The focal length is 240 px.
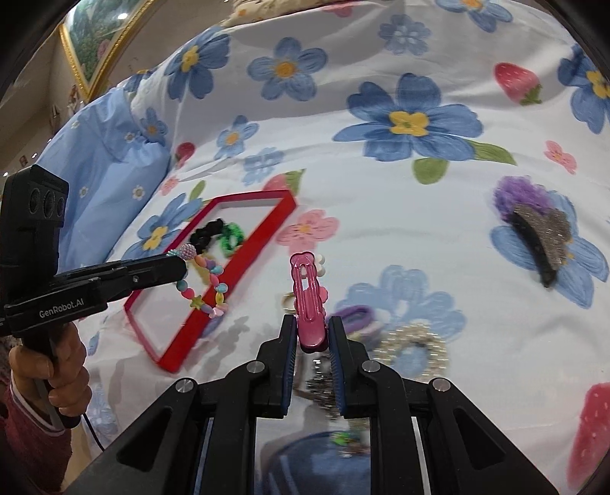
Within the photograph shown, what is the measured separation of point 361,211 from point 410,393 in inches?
9.24

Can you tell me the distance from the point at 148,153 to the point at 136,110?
21.6 centimetres

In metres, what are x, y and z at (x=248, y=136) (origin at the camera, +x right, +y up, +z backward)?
(-0.151, 0.308, -0.507)

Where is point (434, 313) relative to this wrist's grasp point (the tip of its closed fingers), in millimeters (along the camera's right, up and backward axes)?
(101, -7, -41)

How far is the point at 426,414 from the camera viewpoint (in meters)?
0.061

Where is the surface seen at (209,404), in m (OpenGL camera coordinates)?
(-0.034, -0.048, -0.063)

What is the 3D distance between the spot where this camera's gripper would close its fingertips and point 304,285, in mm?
25

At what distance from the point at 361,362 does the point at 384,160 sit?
0.319 metres

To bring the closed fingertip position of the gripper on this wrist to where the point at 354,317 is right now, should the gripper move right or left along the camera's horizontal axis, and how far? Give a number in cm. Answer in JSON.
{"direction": "right", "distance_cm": 3.4}

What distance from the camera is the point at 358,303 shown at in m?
0.202

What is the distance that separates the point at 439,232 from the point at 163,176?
0.840m

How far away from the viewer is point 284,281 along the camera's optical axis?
0.824 ft

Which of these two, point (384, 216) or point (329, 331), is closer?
point (329, 331)

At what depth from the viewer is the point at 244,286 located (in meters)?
0.268

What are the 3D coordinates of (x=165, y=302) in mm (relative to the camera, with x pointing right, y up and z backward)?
(-224, -64, -310)

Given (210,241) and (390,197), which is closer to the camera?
(390,197)

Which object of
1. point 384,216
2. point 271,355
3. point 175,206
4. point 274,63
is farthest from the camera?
point 175,206

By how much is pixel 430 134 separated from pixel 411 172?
0.131m

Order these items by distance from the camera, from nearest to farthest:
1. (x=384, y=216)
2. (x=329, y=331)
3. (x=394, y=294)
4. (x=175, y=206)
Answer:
(x=329, y=331)
(x=394, y=294)
(x=384, y=216)
(x=175, y=206)

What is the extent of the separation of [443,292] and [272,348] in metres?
0.155

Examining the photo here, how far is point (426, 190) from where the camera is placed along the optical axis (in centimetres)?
25.6

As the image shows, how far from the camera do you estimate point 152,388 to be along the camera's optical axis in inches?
6.62

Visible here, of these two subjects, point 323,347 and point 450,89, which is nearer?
point 323,347

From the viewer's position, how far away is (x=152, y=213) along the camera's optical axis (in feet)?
1.861

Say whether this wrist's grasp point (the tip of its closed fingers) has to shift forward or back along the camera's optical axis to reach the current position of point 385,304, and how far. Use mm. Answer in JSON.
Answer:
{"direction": "forward", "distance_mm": 63}

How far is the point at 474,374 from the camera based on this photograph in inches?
4.93

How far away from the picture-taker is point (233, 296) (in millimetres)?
262
